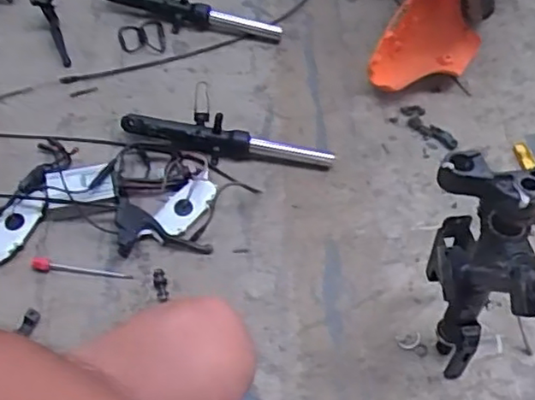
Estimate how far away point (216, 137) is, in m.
1.060
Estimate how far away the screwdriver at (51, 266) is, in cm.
96.3
